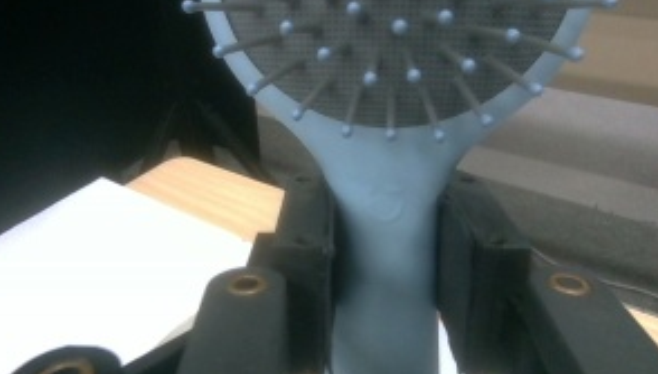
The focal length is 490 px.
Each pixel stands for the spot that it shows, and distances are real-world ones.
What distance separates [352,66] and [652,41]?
150.6cm

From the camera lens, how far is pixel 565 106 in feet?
6.83

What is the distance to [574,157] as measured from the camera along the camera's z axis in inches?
69.01

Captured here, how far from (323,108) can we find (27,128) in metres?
1.20

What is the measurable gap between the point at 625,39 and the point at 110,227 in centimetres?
139.1

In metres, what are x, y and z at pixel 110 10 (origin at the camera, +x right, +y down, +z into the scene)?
(-0.523, -0.425, 1.160)

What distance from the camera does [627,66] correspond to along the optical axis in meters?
1.33

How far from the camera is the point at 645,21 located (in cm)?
124.6

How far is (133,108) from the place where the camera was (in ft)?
4.25

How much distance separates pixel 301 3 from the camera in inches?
3.13

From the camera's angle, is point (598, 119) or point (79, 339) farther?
point (598, 119)

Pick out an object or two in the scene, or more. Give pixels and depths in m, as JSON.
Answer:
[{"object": "hairbrush", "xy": [386, 274], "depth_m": 0.091}]

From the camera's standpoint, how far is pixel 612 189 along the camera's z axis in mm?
1588

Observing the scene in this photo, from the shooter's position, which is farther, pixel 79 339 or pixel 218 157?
pixel 218 157

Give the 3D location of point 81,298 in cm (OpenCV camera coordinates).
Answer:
(-19.2, 8.7, 38.3)

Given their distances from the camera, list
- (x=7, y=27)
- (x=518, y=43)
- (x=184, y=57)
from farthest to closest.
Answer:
(x=184, y=57) → (x=7, y=27) → (x=518, y=43)

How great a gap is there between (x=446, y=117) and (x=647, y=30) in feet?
4.89

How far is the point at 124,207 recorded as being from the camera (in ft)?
1.58
